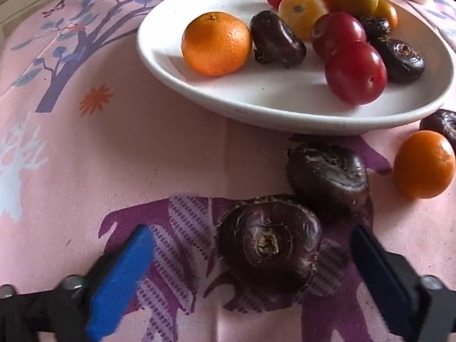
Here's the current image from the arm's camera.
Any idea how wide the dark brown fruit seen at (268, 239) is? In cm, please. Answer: 4.0
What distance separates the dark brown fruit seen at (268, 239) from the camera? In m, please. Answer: 0.097
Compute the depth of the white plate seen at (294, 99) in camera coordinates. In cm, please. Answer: 16.4
